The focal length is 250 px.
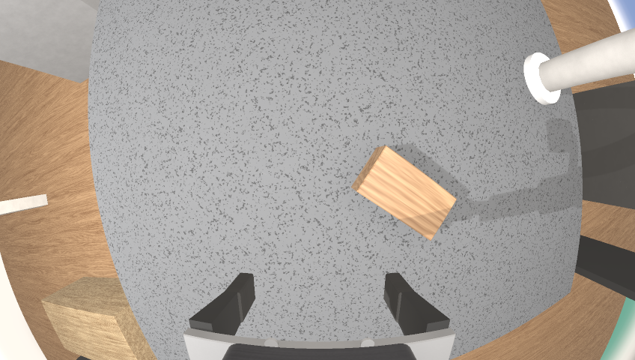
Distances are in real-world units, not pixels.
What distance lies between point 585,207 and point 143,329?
275.3 centimetres

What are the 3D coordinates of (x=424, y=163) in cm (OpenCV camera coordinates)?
(13.4, -2.1, 29.5)

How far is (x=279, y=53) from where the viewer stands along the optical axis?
283 millimetres

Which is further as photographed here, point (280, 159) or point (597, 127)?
point (597, 127)

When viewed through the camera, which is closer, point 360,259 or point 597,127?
point 360,259

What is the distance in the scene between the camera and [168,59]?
11.03 inches

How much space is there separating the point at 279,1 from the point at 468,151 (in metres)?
0.33

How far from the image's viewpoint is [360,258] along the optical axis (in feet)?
0.99

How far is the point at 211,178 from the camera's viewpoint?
293mm

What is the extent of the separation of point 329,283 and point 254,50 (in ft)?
1.02

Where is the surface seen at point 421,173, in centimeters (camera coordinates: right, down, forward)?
(11.1, -0.7, 25.2)

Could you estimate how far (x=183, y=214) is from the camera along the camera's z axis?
296 millimetres

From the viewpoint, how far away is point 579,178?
30.0cm

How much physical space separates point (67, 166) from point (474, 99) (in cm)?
223.9

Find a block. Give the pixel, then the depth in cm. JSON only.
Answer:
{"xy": [404, 191], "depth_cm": 25.3}

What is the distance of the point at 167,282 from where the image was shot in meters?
0.30

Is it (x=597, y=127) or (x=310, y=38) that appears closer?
(x=310, y=38)

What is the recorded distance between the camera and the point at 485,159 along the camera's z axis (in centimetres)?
29.5
